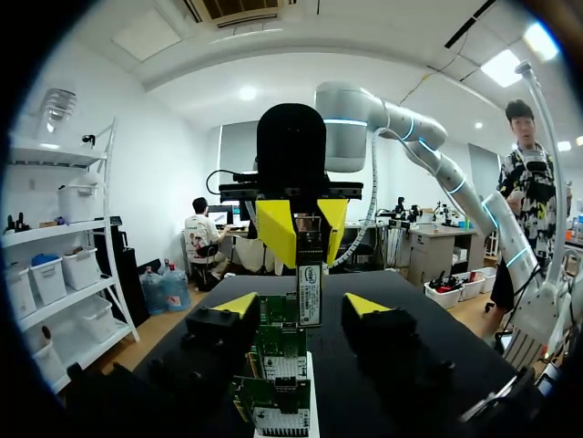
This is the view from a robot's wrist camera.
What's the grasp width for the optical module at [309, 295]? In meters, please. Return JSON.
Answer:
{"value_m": 0.013}
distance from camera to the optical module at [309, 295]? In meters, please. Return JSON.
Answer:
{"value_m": 0.097}
